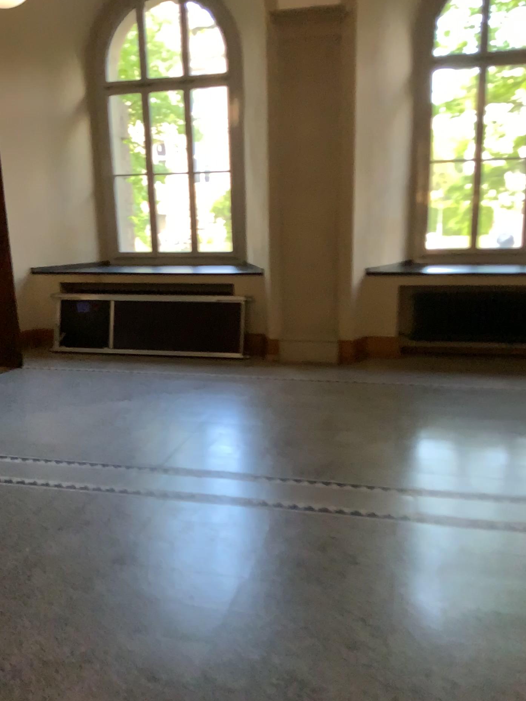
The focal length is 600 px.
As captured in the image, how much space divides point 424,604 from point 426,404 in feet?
8.32

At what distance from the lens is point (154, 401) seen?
16.0 feet

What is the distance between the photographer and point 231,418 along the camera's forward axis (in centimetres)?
445

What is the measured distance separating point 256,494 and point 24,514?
120 cm

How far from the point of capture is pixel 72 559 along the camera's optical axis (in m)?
2.64

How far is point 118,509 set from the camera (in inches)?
122

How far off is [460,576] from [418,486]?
2.74 ft

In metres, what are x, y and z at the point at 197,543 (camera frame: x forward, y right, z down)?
(2.76, -0.30, 0.89)

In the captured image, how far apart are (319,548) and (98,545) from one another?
3.31 ft

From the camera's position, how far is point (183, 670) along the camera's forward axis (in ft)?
6.55

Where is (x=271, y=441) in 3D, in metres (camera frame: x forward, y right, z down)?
(3.99, 0.05, 0.60)

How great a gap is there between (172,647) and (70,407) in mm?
2976

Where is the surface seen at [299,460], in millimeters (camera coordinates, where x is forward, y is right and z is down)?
(3659, 222, 674)

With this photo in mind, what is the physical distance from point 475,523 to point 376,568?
25.8 inches

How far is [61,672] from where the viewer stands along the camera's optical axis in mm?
1987

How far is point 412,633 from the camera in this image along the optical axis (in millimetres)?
2151

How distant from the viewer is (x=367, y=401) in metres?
4.80

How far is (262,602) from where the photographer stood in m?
2.33
